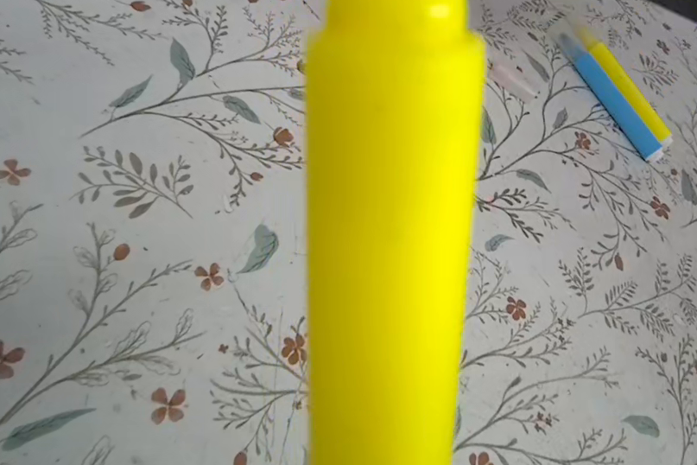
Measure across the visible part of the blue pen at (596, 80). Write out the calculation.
True size ~ 12.9 cm
Endpoints: (557, 30), (658, 158)
Size in the image = sqrt((658 - 557)**2 + (158 - 30)**2) = 163 px
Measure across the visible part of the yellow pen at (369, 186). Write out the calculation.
True size ~ 1.5 cm
Endpoints: (308, 186), (473, 188)
Size in the image = sqrt((473 - 308)**2 + (188 - 186)**2) = 165 px
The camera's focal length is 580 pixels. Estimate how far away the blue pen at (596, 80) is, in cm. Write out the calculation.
Depth = focal length * true size / size in the image = 580 * 12.9 / 163 = 45.9 cm
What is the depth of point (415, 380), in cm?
5.4
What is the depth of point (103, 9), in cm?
31.2
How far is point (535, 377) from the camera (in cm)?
31.5
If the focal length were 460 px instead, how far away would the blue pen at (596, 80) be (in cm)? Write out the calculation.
Depth = focal length * true size / size in the image = 460 * 12.9 / 163 = 36.4 cm
